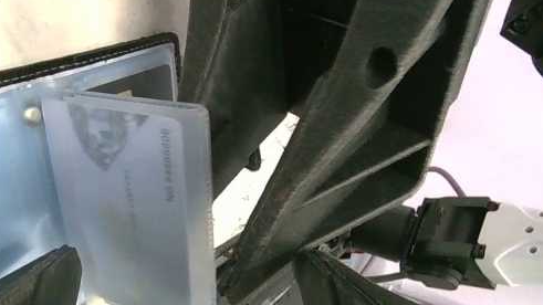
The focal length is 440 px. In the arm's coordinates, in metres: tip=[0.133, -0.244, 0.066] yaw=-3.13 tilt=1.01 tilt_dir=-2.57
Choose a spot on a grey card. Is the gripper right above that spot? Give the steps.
Grey card: at (141, 216)
Spot straight below the gripper: (188, 259)
Error right in the picture ≈ -0.008 m
Error up in the picture ≈ 0.016 m
Picture right, in the arm's axes = (cos(yaw), sin(yaw)) = (cos(-3.13), sin(-3.13)) = (-1.000, -0.012)
Picture up, in the arm's axes = (-sin(yaw), cos(yaw)) = (0.012, -1.000)
Move = error right * picture right + error up * picture up = -0.008 * (-1.000, -0.012) + 0.016 * (0.012, -1.000) = (0.008, -0.016) m
Target = tip + move = (0.133, -0.244) + (0.008, -0.016) = (0.141, -0.260) m
Distance to move = sqrt(0.008^2 + (-0.016)^2) = 0.018 m
Lined up (within 0.02 m)? 0.018 < 0.02, so yes
